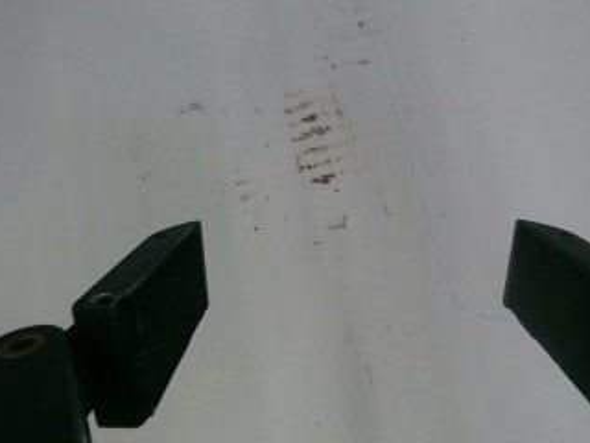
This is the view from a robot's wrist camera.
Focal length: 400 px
Between the spot at x=168, y=148 and the spot at x=585, y=264, how far is it?
A. 15.7 inches
B. 10.0 inches
C. 24.7 inches
Answer: B
Distance of the spot at x=585, y=264 from the lens?
A. 9.9 inches
B. 5.3 inches
C. 2.9 inches
D. 1.6 inches
Answer: C
Which is closer: the spot at x=550, y=314, the spot at x=297, y=222?
A. the spot at x=297, y=222
B. the spot at x=550, y=314
Answer: B
Give me the range from the camera to the spot at x=168, y=148.
A. 10.9 inches
B. 21.4 inches
Answer: A
Looking at this photo, what's the depth of the spot at x=109, y=187?
A. 5.4 inches
B. 10.7 inches
Answer: B
